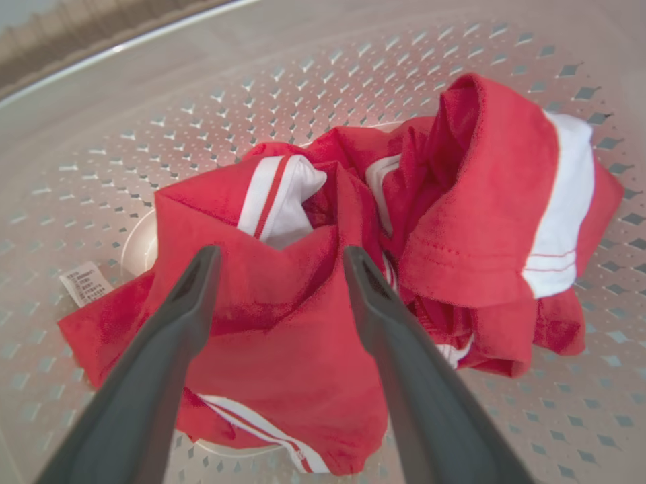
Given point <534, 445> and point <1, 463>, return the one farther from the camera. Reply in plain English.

Point <534, 445> is further.

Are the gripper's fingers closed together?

No, there is a gap between the two fingers.

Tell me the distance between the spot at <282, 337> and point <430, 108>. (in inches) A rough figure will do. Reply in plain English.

My estimate is 6 inches.

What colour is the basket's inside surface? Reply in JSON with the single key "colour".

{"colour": "white"}

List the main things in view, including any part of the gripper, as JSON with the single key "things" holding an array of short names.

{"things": ["red and white fabric", "basket with holes", "fabric label", "two gripper fingers"]}

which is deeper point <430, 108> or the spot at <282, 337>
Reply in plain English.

My answer is point <430, 108>.

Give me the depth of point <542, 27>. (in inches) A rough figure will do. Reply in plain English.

Estimated at 5 inches.

